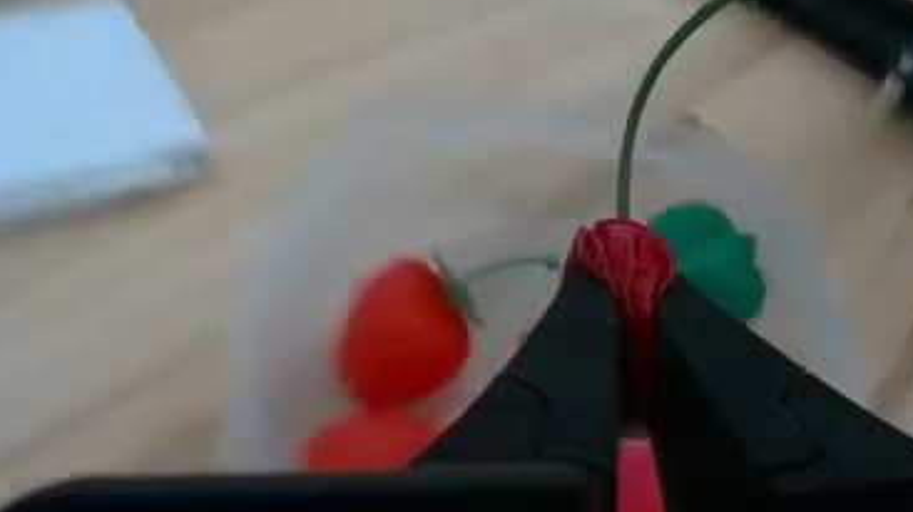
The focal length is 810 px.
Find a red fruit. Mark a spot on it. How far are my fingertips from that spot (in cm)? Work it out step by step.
Where the fingertips would meet: at (627, 317), depth ≈ 11.0 cm
Red fruit: at (406, 331), depth ≈ 22.5 cm
Forward = object depth − fingertip depth = 22.5 − 11.0 = 11.5 cm
Right of the fingertips ≈ -5.1 cm
Down from the fingertips ≈ 2.4 cm
Distance = √(forward² + right² + down²) = √(11.5² + (-5.1)² + 2.4²) = 12.8 cm
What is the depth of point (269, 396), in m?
0.241
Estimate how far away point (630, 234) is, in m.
0.104
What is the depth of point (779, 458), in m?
0.060
